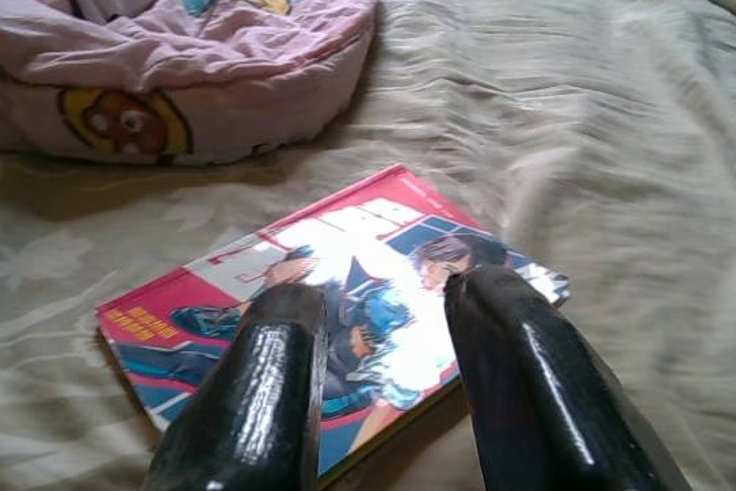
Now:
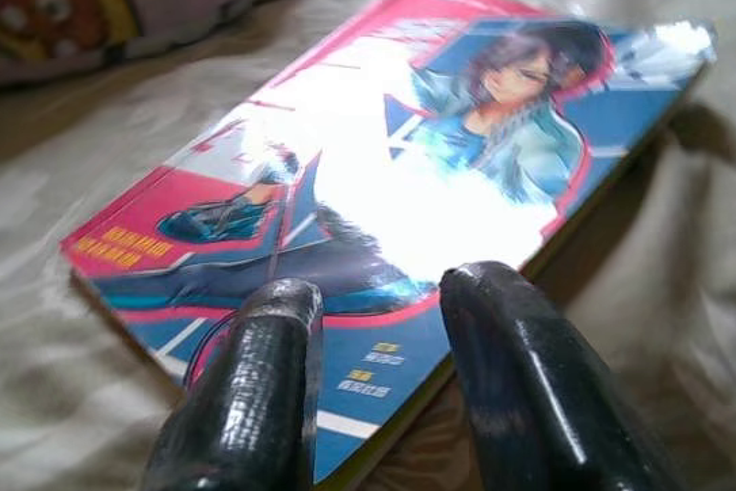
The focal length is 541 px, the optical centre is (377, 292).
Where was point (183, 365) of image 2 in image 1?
[168, 424]
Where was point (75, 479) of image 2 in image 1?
[70, 486]
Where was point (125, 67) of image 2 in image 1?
[170, 170]
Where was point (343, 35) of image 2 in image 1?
[338, 198]
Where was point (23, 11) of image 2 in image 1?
[108, 120]
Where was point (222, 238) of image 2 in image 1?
[214, 336]
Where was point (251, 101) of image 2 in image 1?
[259, 233]
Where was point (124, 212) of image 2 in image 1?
[147, 296]
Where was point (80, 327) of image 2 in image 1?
[97, 375]
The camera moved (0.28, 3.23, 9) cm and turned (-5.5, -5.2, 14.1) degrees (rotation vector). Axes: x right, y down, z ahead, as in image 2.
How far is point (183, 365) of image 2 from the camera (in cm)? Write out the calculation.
Match in image 1: (168, 424)
Lens distortion: small
With the camera's turn undone = (168, 424) rotated by (5.5, 5.2, -14.1) degrees = (256, 406)
Parallax in x = 256 - 183 = 73 px
Pixels from centre = 256 - 377 = -121 px
Depth = (focal length * move right - pixels from centre * move ahead) / parallax = (541 * 0.28 - (-121) * 9) / 73 = (151.48 - (-1089)) / 73 = 1240.48 / 73 = 17.0 cm
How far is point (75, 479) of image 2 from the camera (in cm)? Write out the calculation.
Match in image 1: (70, 486)
Lens distortion: small
With the camera's turn undone = (70, 486) rotated by (5.5, 5.2, -14.1) degrees = (186, 480)
Parallax in x = 186 - 75 = 111 px
Pixels from centre = 186 - 377 = -191 px
Depth = (focal length * move right - pixels from centre * move ahead) / parallax = (541 * 0.28 - (-191) * 9) / 111 = (151.48 - (-1719)) / 111 = 1870.48 / 111 = 16.9 cm
